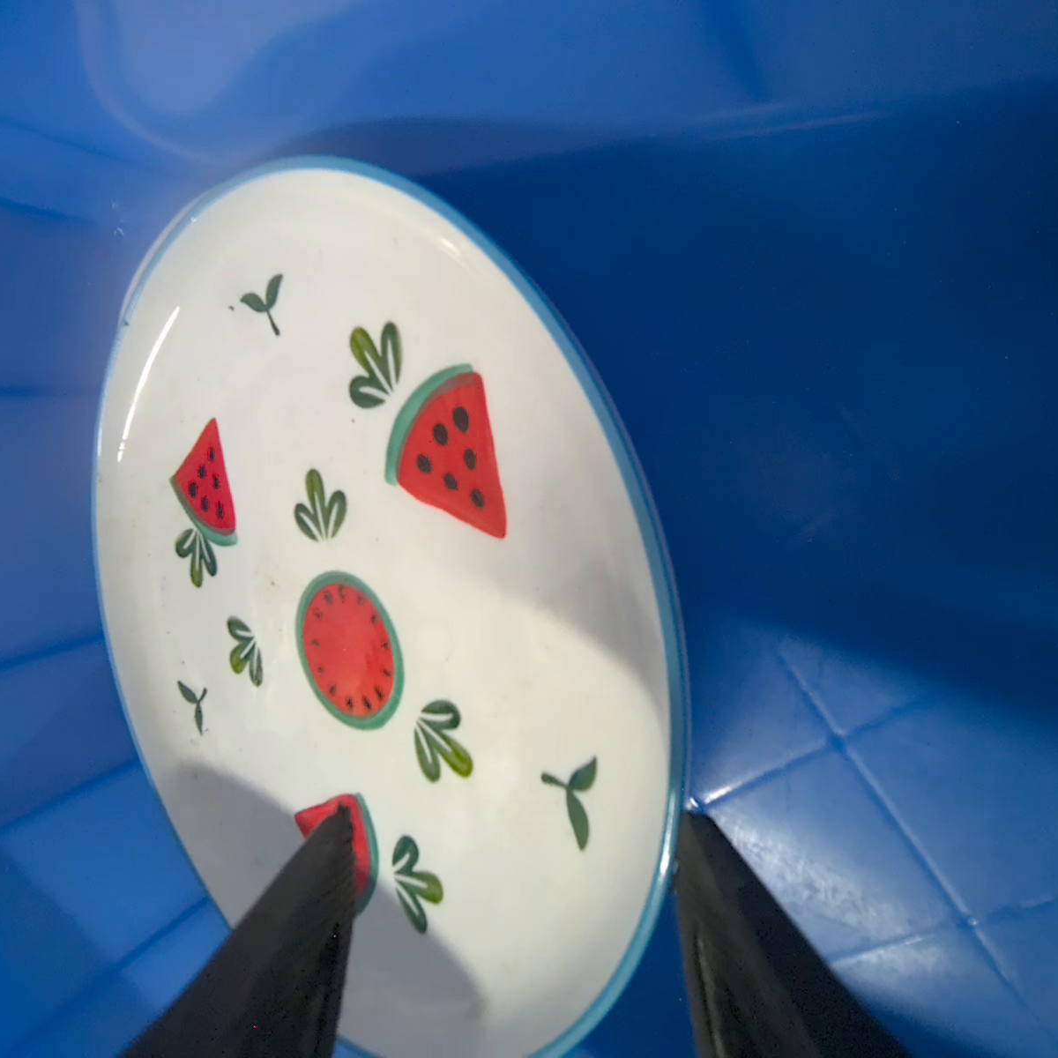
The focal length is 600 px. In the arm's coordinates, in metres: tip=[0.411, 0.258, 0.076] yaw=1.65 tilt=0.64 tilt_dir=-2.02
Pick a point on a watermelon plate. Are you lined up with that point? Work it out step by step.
Watermelon plate: pixel (391, 549)
Going straight down, the gripper lands at: (585, 761)
Gap right in the picture ≈ -0.054 m
Gap up in the picture ≈ 0.032 m
Picture right, in the arm's axes = (cos(yaw), sin(yaw)) = (cos(1.65), sin(1.65)) = (-0.079, 0.997)
Picture up, in the arm's axes = (-sin(yaw), cos(yaw)) = (-0.997, -0.079)
Move = gap right × picture right + gap up × picture up = -0.054 × (-0.079, 0.997) + 0.032 × (-0.997, -0.079) = (-0.028, -0.056) m
New position = tip + move = (0.411, 0.258) + (-0.028, -0.056) = (0.383, 0.202) m
Length of the move = √((-0.028)² + (-0.056)²) = 0.063 m
Lined up (within 0.02 m)? 0.063 ≥ 0.02, so no
